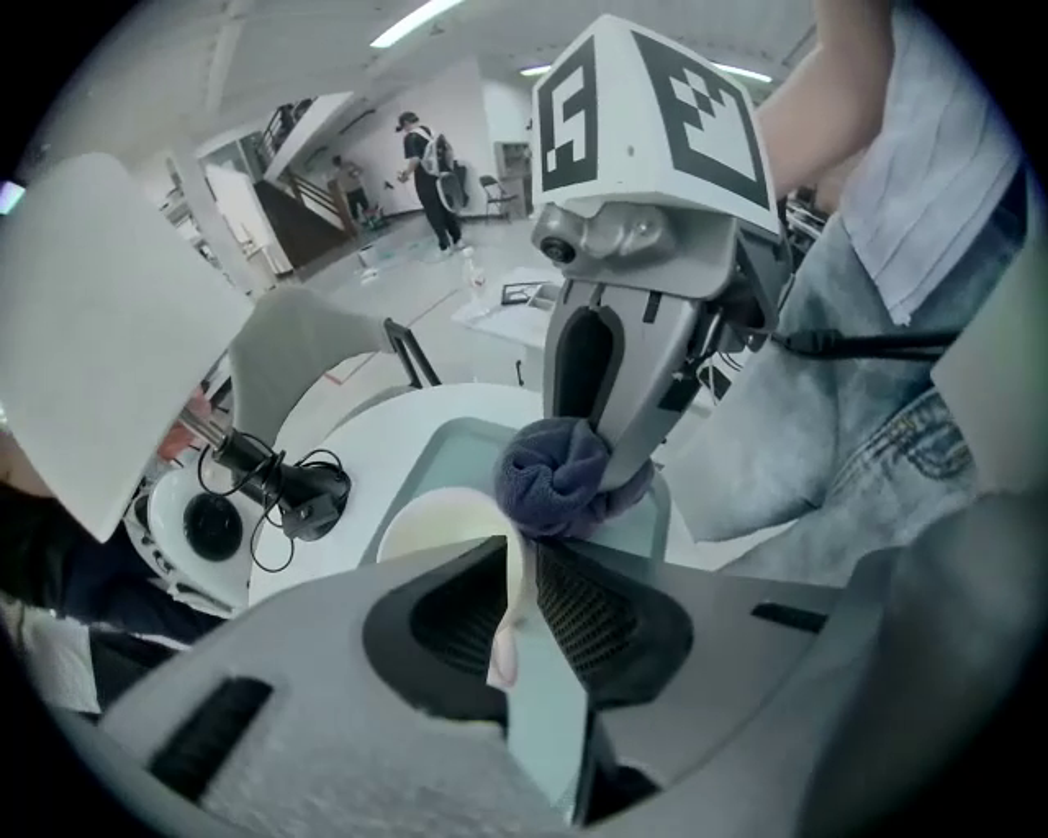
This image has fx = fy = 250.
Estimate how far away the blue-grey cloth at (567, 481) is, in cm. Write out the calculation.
Real size ~ 4.9 cm
Edges: (532, 535), (598, 435)
Size in the image = sqrt((598 - 532)**2 + (535 - 435)**2) = 120 px
Distance from the camera = focal length * real size / size in the image = 250 * 4.9 / 120 = 10.2 cm
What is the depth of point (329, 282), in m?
2.725
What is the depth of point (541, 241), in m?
0.096
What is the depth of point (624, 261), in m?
0.080
